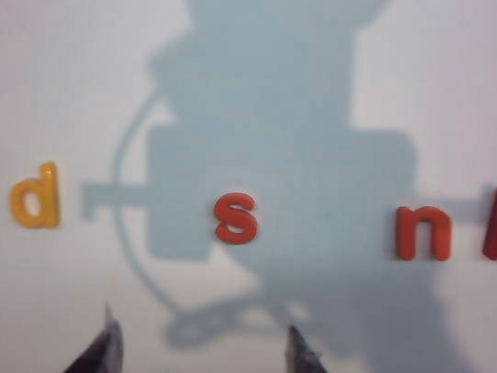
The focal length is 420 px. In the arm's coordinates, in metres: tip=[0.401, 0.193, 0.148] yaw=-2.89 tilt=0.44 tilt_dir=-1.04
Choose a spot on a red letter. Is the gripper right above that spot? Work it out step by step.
Red letter: pixel (228, 214)
Where the gripper would land: (252, 226)
Gap right in the image ≈ -0.012 m
Gap up in the image ≈ 0.006 m
Image right, in the arm's axes = (cos(yaw), sin(yaw)) = (cos(-2.89), sin(-2.89)) = (-0.969, -0.249)
Image up, in the arm's axes = (-sin(yaw), cos(yaw)) = (0.249, -0.969)
Move = gap right * image right + gap up * image up = -0.012 * (-0.969, -0.249) + 0.006 * (0.249, -0.969) = (0.013, -0.003) m
New position = tip + move = (0.401, 0.193) + (0.013, -0.003) = (0.414, 0.190) m
Distance to move = sqrt(0.013^2 + (-0.003)^2) = 0.013 m
Lined up (within 0.02 m)? 0.013 < 0.02, so yes
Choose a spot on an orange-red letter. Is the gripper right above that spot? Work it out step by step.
Orange-red letter: pixel (409, 219)
Where the gripper would land: (252, 226)
Gap right in the image ≈ 0.069 m
Gap up in the image ≈ 0.007 m
Image right, in the arm's axes = (cos(yaw), sin(yaw)) = (cos(-2.89), sin(-2.89)) = (-0.969, -0.249)
Image up, in the arm's axes = (-sin(yaw), cos(yaw)) = (0.249, -0.969)
Move = gap right * image right + gap up * image up = 0.069 * (-0.969, -0.249) + 0.007 * (0.249, -0.969) = (-0.065, -0.024) m
New position = tip + move = (0.401, 0.193) + (-0.065, -0.024) = (0.336, 0.169) m
Distance to move = sqrt((-0.065)^2 + (-0.024)^2) = 0.069 m
Lined up (within 0.02 m)? 0.069 >= 0.02, so no
